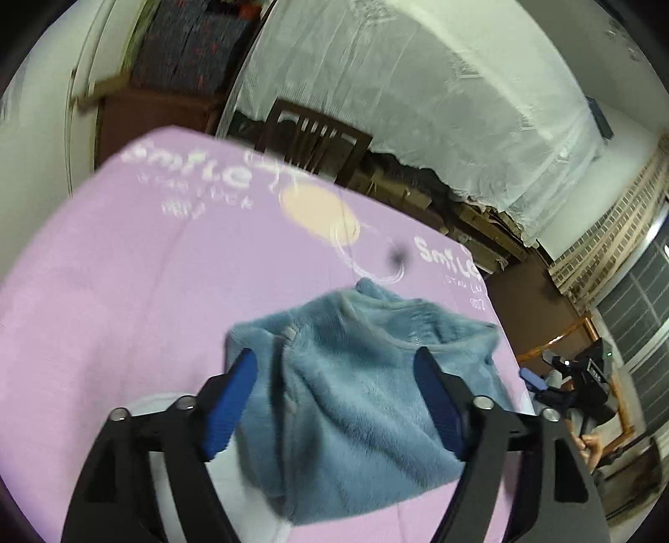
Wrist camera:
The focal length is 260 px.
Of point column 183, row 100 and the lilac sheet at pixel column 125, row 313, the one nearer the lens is the lilac sheet at pixel column 125, row 313.
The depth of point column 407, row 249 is 0.51 metres.
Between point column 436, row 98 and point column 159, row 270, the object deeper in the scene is point column 436, row 98.
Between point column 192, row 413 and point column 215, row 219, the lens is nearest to point column 192, row 413.
